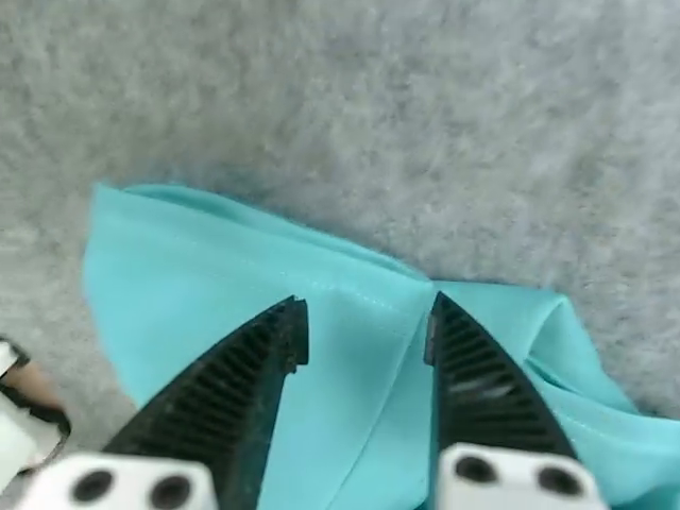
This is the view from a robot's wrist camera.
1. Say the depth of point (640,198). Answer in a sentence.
Point (640,198) appears at a camera distance of 131 millimetres.
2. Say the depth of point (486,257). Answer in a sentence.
Point (486,257) appears at a camera distance of 148 millimetres.
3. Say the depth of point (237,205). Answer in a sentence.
Point (237,205) appears at a camera distance of 147 millimetres.
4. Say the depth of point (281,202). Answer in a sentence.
Point (281,202) appears at a camera distance of 148 millimetres.
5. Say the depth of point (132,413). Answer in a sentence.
Point (132,413) appears at a camera distance of 223 millimetres.
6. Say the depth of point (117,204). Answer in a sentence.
Point (117,204) appears at a camera distance of 147 millimetres.
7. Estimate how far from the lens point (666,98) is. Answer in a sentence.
Point (666,98) sits 117 millimetres from the camera.
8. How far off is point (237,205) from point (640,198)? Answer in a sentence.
The actual distance between point (640,198) and point (237,205) is close to 113 millimetres.
